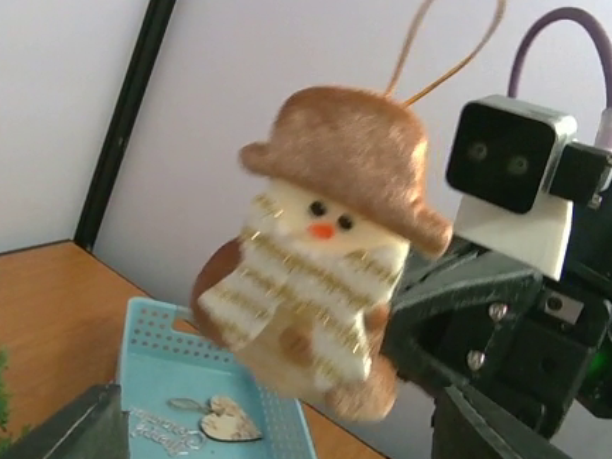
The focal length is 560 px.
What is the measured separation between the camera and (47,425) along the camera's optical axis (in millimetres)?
74

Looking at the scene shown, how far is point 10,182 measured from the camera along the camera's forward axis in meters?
0.809

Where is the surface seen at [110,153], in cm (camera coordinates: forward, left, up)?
(95.0, 34.3, 13.4)

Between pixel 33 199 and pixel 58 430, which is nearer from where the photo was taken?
pixel 58 430

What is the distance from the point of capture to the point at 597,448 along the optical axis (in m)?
0.740

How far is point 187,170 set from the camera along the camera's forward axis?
92.4 cm

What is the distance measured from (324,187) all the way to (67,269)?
0.815 meters

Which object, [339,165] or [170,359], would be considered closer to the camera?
[339,165]

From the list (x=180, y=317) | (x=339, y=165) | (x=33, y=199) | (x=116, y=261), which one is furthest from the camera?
(x=116, y=261)

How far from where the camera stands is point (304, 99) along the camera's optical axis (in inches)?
5.75

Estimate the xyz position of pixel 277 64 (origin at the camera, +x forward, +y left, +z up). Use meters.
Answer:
(0.836, 0.043, 0.252)

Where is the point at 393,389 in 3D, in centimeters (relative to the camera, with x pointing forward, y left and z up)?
(18.8, -2.9, -5.3)

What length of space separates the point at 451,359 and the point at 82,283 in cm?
74.5

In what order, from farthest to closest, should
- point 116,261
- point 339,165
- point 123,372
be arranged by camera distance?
point 116,261 → point 123,372 → point 339,165

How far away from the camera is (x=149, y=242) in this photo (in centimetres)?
97.3

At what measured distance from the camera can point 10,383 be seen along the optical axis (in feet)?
1.982

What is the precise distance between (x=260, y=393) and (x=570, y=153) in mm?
608

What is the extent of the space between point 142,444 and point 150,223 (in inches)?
17.66

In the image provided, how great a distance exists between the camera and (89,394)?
8.5cm

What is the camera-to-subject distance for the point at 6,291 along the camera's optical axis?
2.442 feet

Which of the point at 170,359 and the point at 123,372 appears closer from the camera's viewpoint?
the point at 123,372

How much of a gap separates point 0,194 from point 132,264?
266mm

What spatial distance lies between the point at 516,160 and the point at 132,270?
872mm
